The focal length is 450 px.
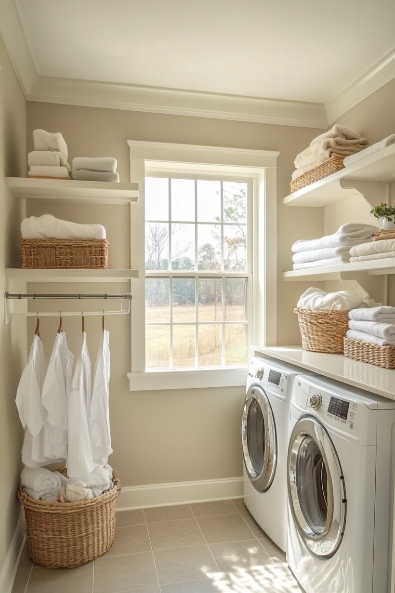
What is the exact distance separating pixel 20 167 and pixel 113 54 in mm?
788

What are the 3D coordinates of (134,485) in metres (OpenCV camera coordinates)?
(-0.40, 1.20, 2.82)

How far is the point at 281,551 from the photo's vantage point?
7.59 ft

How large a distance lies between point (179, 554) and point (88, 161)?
2.10 m

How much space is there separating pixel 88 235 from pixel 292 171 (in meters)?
1.50

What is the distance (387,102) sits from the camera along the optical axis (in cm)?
244

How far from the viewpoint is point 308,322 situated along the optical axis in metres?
2.59

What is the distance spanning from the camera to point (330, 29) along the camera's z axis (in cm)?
213

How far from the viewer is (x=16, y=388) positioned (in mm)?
2379

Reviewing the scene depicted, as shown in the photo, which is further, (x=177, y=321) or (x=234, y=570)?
(x=177, y=321)

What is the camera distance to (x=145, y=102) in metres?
2.77

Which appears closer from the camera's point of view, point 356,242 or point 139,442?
point 356,242

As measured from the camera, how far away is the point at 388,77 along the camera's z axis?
2.40 metres

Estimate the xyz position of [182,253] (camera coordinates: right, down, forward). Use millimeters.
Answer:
(-100, -285, 2973)

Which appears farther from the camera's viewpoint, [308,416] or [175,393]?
[175,393]

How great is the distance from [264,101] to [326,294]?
128 centimetres

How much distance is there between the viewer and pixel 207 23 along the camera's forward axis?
6.85 ft

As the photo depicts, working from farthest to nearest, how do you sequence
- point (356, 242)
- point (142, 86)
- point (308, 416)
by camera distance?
point (142, 86) > point (356, 242) > point (308, 416)

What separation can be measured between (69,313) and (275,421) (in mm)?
1225

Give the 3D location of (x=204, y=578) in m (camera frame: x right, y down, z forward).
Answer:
(0.03, 1.35, 2.12)

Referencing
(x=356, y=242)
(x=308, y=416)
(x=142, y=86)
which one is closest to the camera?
(x=308, y=416)

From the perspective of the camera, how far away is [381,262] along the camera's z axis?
1942 millimetres

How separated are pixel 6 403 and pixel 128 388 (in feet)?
2.68
